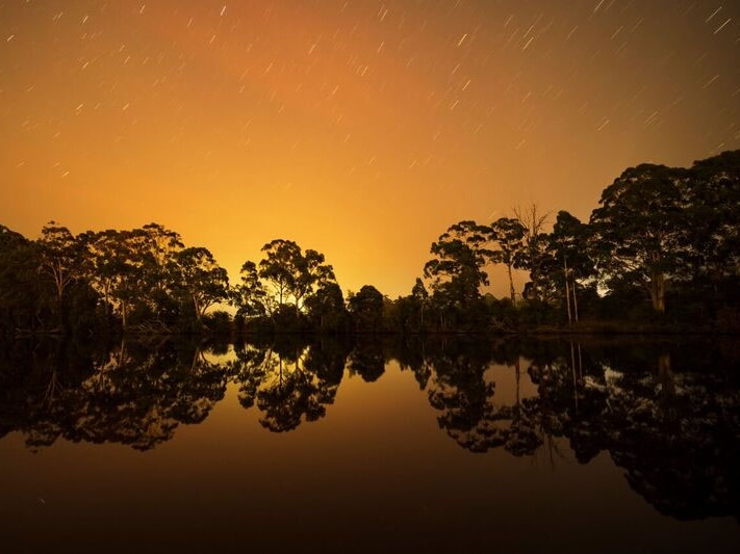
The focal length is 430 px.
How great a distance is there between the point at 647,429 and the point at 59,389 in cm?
1382

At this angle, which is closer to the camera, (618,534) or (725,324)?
(618,534)

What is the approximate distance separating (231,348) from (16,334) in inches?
1245

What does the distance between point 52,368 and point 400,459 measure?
16148 mm

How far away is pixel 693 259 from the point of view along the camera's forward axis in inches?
1401

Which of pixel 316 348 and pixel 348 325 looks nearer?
pixel 316 348

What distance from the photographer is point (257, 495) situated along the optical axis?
4857 mm

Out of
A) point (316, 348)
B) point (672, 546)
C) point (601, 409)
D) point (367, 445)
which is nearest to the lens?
point (672, 546)

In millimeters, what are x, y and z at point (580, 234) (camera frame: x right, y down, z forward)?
(19618, -3970, 41368)

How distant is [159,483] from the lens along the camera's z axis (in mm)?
5149

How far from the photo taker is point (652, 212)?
37309 millimetres

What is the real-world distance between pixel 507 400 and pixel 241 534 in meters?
7.64

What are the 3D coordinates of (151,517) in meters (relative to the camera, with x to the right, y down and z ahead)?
(-2.20, 2.42, 4.27)

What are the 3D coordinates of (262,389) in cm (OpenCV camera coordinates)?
(-308, 322, 1227)

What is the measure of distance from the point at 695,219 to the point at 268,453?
124ft

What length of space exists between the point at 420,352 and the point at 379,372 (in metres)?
9.00

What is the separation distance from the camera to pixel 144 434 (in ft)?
24.0

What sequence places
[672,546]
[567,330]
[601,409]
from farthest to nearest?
1. [567,330]
2. [601,409]
3. [672,546]

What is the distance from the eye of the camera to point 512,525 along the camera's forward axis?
4198 millimetres

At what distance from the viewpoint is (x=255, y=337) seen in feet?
151

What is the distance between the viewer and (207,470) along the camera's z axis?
5696 millimetres

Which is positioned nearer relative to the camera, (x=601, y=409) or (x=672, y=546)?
(x=672, y=546)

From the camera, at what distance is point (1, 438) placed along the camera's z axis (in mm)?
6935
